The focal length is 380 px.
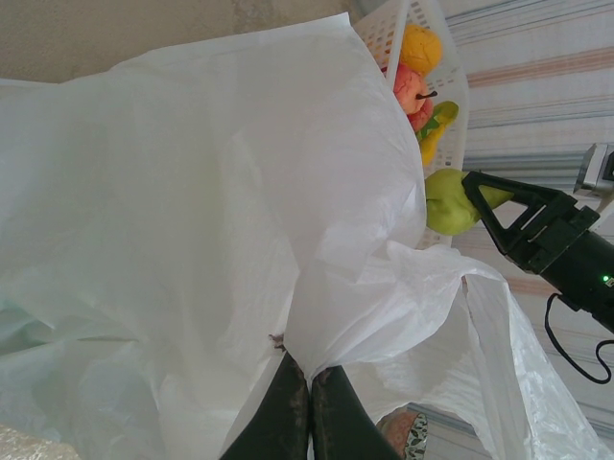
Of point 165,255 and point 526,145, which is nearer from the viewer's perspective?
point 165,255

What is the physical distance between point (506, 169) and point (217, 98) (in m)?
0.754

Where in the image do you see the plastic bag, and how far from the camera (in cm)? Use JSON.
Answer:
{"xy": [192, 191], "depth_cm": 27.6}

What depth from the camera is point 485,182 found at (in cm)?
33.4

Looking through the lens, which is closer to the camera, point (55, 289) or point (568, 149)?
point (55, 289)

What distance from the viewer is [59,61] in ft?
0.738

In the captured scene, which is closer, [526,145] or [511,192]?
[511,192]

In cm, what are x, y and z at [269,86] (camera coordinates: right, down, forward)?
(-2.6, -10.7, 28.5)

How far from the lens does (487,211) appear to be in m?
0.331

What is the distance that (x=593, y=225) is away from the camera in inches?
11.81

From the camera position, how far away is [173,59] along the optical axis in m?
0.279

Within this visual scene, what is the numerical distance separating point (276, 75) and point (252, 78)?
0.063ft

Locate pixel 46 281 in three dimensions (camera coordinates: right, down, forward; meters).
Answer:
(-0.154, 0.032, 0.222)

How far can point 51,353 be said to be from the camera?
8.45 inches

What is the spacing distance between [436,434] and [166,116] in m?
0.790

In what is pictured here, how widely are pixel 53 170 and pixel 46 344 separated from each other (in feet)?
0.341

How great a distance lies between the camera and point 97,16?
241mm

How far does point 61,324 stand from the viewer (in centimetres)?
22.3
